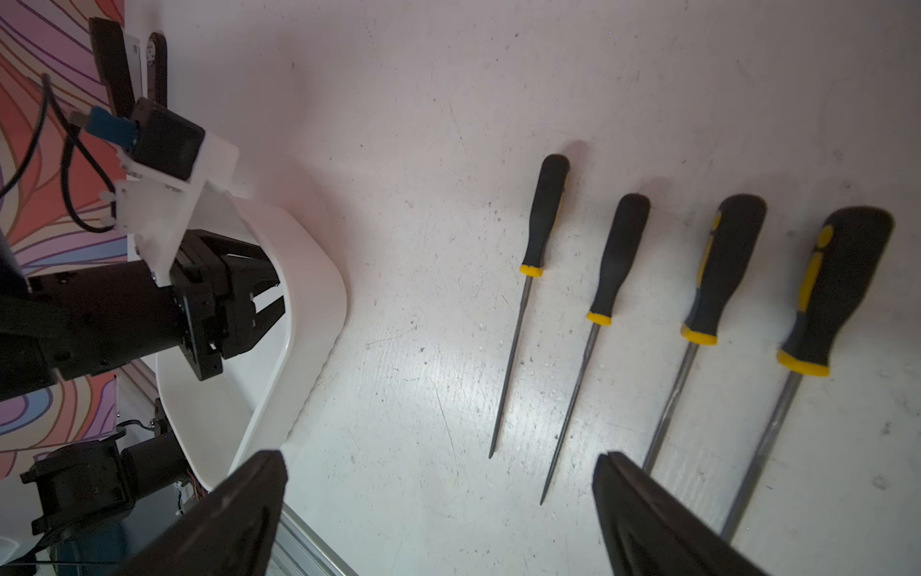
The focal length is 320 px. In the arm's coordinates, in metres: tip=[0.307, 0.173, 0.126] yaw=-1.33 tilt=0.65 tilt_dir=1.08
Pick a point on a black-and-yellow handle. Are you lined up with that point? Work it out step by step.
Black-and-yellow handle: pixel (743, 209)
Spot straight below the gripper: (543, 368)
Gap right in the image ≈ 0.085 m
Gap up in the image ≈ 0.080 m
Image right, in the arm's axes = (cos(yaw), sin(yaw)) = (cos(-1.33), sin(-1.33)) = (0.238, -0.971)
Image up, in the arm's axes = (-sin(yaw), cos(yaw)) = (0.971, 0.238)
Move = gap right · image right + gap up · image up = 0.085 · (0.238, -0.971) + 0.080 · (0.971, 0.238) = (0.098, -0.063) m
Goal = tip + move = (0.307, 0.173) + (0.098, -0.063) = (0.405, 0.110) m
Length of the move = √(0.098² + (-0.063)²) = 0.117 m
Lined up (within 0.02 m)? 0.117 ≥ 0.02, so no
